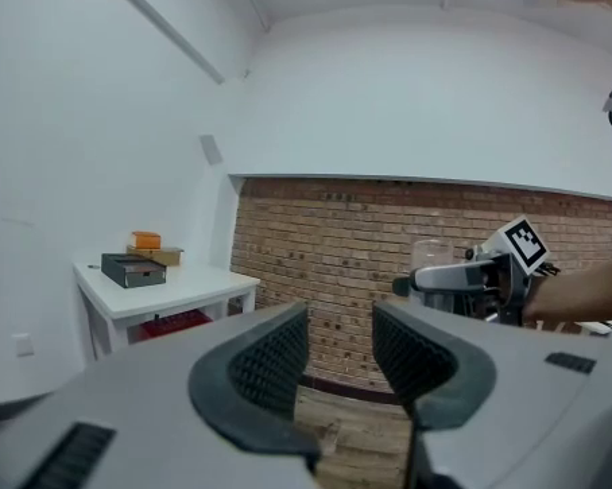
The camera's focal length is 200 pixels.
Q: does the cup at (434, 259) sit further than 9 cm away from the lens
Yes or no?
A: Yes
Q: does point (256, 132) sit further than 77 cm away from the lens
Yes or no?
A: Yes
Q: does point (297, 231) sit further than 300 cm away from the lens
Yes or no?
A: No
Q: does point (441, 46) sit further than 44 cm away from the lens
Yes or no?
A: Yes
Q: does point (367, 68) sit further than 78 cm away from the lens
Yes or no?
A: Yes
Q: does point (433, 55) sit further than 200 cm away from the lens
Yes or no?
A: No
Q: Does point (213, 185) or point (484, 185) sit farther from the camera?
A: I'd go with point (213, 185).
